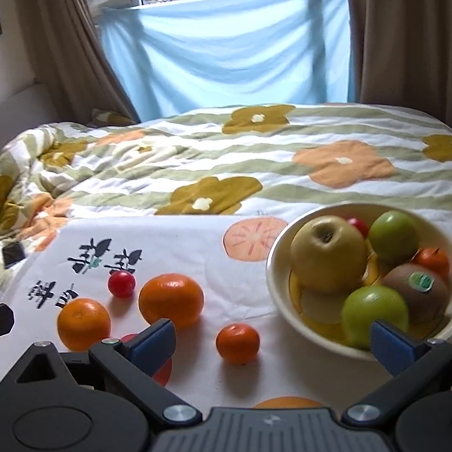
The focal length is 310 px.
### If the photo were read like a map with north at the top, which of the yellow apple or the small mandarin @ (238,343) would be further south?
The small mandarin.

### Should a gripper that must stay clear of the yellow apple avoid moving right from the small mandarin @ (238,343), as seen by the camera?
Yes.

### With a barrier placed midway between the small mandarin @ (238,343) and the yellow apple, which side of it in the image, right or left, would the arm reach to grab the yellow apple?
Right.

